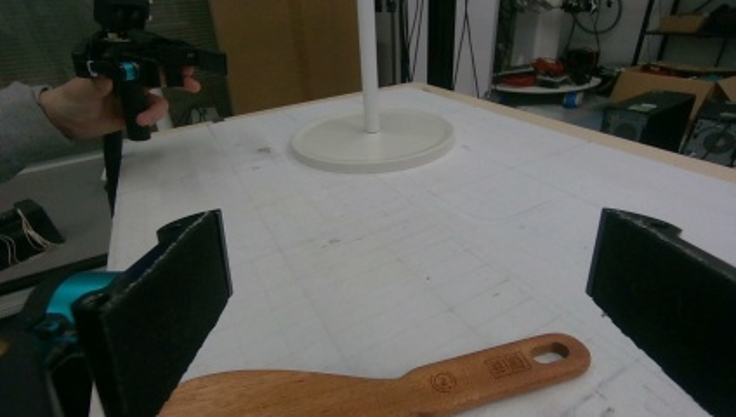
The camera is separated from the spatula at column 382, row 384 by 0.17 m.
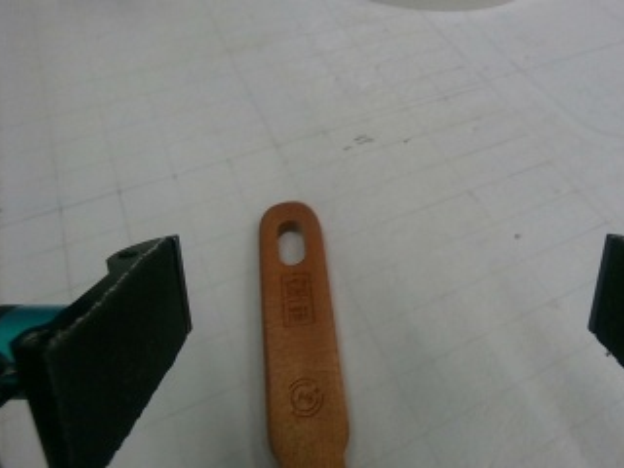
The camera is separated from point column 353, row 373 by 0.14 m.
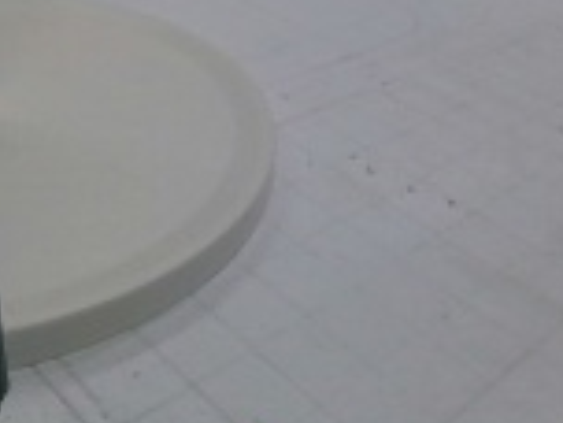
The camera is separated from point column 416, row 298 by 0.23 m.
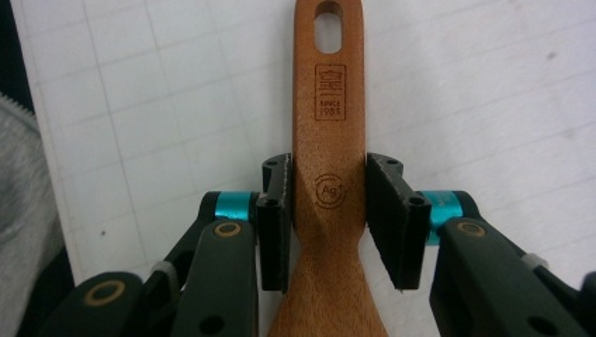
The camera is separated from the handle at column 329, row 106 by 0.09 m.
